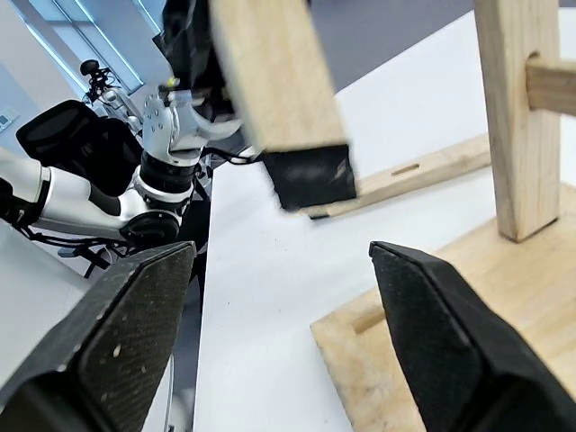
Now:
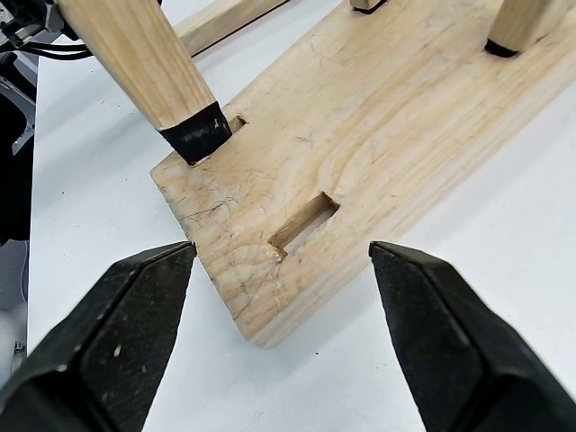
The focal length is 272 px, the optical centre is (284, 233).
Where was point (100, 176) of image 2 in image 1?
[261, 304]
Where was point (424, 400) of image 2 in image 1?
on the gripper
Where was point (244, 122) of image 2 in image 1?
hidden
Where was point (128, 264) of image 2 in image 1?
on the gripper
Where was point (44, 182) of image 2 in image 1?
[216, 291]
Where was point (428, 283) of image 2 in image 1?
on the gripper
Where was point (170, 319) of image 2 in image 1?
on the gripper
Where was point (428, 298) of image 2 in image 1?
on the gripper
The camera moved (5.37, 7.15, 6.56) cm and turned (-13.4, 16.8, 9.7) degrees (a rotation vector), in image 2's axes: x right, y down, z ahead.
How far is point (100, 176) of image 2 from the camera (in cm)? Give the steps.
Match in image 1: (261, 304)
Lens distortion: small
Without the rotation = (261, 304) rotated by (13.4, -16.8, -9.7) degrees = (186, 251)
Parallax in x = 186 - 100 = 86 px
Pixels from centre = 186 - 284 = -98 px
Depth = (focal length × move right - pixels from centre × move ahead) / parallax = (272 × 5.37 - (-98) × 6.56) / 86 = (1460.64 - (-642.88)) / 86 = 2103.52 / 86 = 24.5 cm
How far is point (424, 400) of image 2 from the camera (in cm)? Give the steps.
Match in image 1: it moves with the camera, so can't triangulate
Depth ≈ 6.7 cm
